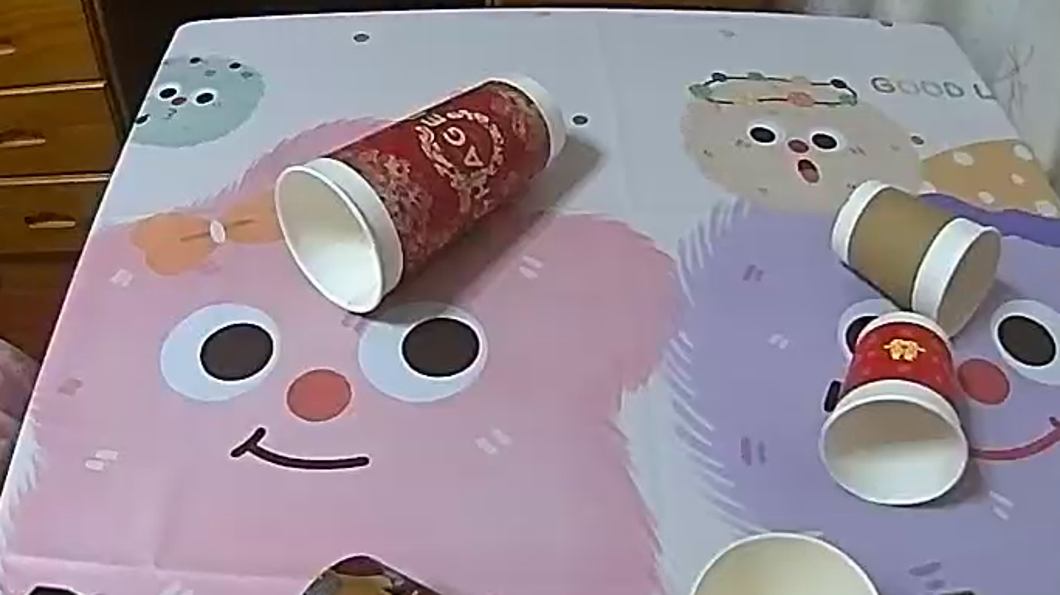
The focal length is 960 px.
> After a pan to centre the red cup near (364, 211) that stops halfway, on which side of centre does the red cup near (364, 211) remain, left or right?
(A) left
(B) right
A
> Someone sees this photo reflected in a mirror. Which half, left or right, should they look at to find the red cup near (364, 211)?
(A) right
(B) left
A
